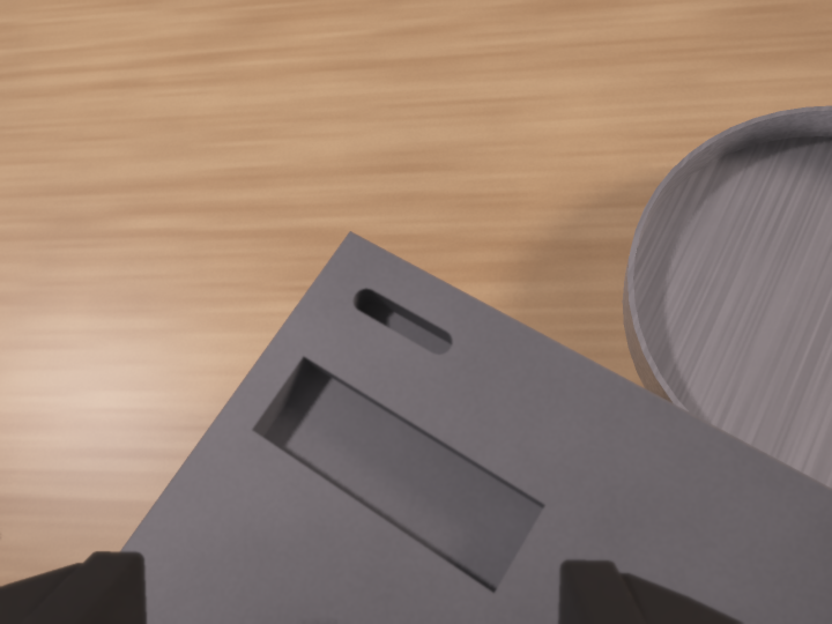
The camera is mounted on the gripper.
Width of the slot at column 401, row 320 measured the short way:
0.5 centimeters
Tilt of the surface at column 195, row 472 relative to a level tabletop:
0°
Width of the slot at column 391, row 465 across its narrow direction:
1.5 centimeters
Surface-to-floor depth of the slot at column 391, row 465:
0.6 centimeters
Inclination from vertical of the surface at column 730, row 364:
90°
